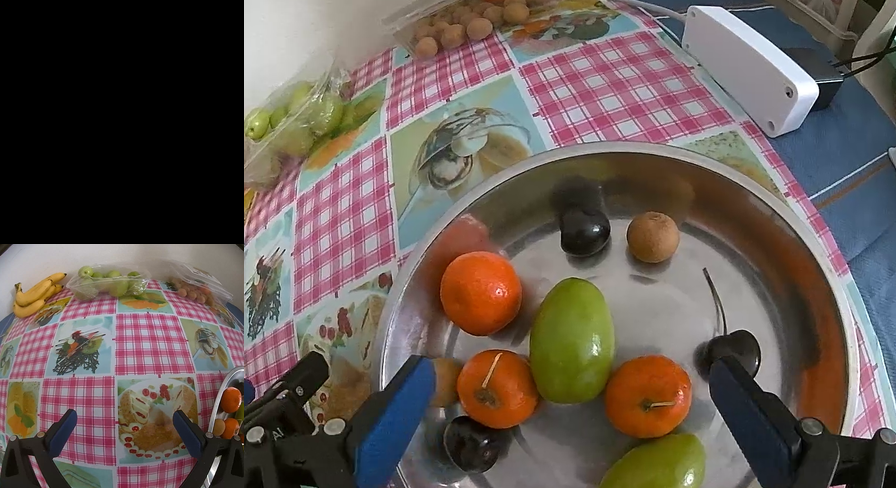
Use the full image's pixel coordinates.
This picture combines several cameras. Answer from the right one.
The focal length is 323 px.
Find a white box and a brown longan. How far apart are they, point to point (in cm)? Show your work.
White box: at (748, 62), depth ≈ 15.7 cm
Brown longan: at (652, 237), depth ≈ 14.5 cm
Offset in the image plane ≈ 14.5 cm
Depth offset = 15.7 − 14.5 = 1.2 cm
Total distance = √(offset in the image plane² + depth offset²) = √(14.5² + 1.2²) = 14.5 cm
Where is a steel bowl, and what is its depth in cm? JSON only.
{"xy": [830, 324], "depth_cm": 11.2}
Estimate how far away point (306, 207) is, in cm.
22.2
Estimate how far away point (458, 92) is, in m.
0.226
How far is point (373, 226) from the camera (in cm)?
20.1
